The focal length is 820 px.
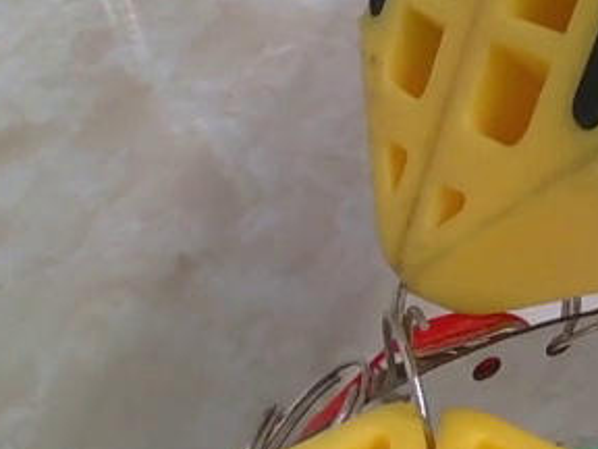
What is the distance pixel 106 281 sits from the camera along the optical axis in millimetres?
331

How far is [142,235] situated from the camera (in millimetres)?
346

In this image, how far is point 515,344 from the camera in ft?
0.371

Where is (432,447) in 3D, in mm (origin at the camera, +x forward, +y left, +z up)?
(82, -13, -22)

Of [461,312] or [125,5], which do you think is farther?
[125,5]

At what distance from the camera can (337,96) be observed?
0.391 m

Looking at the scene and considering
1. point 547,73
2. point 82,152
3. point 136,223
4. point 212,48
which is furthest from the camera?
point 212,48

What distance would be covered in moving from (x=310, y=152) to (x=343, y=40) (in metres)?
0.088

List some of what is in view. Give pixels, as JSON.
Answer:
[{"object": "red tag", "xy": [451, 331]}]

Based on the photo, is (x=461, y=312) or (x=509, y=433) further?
(x=461, y=312)

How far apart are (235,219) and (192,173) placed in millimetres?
38

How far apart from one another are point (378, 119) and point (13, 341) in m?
0.246

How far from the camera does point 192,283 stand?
32.4cm

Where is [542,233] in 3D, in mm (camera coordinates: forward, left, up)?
(87, -27, -1)

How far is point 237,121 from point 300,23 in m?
0.084

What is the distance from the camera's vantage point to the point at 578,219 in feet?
0.273

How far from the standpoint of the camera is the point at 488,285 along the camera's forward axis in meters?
0.099

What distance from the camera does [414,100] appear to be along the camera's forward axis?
0.100m
